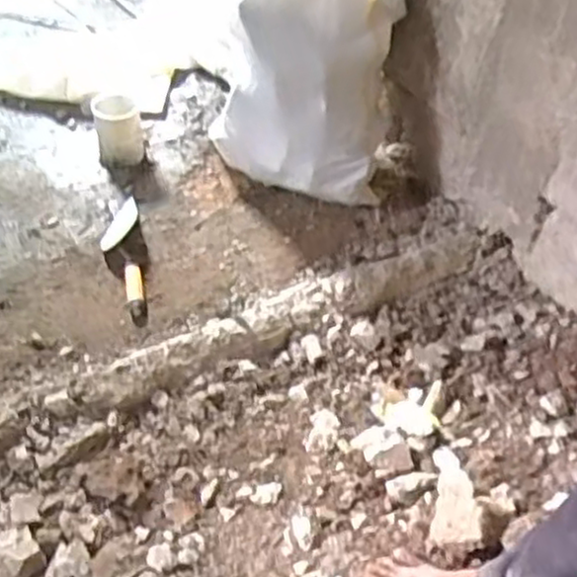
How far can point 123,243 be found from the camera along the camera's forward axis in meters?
1.255

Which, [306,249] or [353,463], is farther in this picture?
[306,249]

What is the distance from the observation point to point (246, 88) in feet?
4.149

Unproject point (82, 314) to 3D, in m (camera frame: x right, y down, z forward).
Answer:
(-0.326, 0.041, 1.168)

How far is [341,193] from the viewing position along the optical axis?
1.345 m

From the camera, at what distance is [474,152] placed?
51.04 inches

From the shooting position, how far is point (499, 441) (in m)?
1.079

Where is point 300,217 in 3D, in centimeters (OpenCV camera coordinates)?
(2.1, -12.8, 137.5)

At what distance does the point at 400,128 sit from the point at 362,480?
0.694 metres

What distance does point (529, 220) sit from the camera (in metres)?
1.264

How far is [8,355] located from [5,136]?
512 mm

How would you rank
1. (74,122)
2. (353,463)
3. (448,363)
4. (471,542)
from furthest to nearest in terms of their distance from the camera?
(74,122)
(448,363)
(353,463)
(471,542)

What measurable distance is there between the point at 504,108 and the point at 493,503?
611mm

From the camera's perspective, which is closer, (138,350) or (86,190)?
(138,350)

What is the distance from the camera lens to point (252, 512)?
1.004 metres

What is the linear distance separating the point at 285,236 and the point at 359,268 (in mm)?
147

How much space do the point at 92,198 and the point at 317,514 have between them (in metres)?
0.698

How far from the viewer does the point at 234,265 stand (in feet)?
4.211

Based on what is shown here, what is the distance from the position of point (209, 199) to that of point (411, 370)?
484mm

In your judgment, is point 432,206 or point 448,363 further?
point 432,206

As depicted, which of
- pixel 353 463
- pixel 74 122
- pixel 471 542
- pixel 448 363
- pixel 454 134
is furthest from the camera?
pixel 74 122

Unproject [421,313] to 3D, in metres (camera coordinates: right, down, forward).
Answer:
(0.219, 0.042, 1.273)

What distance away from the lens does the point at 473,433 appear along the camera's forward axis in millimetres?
1095
